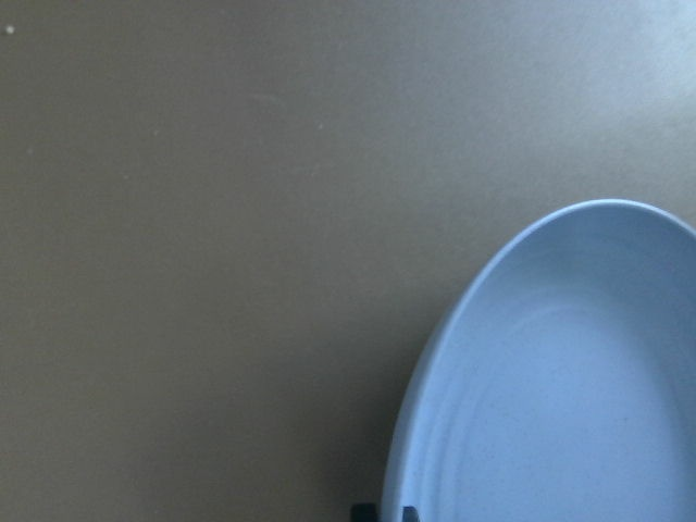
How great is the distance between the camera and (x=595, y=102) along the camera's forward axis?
0.238 meters

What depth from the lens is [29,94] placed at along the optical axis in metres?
0.160

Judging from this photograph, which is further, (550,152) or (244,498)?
(550,152)

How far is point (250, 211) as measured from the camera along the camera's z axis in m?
0.180

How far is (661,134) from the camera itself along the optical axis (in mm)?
251

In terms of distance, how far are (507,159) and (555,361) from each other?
87 mm

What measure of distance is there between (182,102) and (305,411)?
0.116m

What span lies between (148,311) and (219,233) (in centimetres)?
3.5

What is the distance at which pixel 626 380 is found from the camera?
21.9 centimetres

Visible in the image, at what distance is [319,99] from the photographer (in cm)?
19.2

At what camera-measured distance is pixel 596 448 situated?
210 millimetres

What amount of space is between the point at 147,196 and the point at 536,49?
18.0 centimetres

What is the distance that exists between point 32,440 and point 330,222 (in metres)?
0.118

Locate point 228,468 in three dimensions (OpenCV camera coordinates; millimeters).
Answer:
(-40, 68, 169)

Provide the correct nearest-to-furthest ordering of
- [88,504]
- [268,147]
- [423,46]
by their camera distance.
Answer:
[88,504] → [268,147] → [423,46]

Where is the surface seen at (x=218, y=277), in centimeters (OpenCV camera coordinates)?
(-4.5, 0.5, 17.4)

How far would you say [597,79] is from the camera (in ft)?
0.788

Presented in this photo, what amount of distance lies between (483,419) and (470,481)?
22mm

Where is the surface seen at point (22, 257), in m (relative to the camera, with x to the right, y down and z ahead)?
(-0.100, -0.002, 0.155)

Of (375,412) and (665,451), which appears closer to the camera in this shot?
(375,412)

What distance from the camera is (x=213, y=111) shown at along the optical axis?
17.9cm

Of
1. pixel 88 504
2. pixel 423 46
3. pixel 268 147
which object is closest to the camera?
pixel 88 504

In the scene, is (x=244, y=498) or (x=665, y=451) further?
(x=665, y=451)
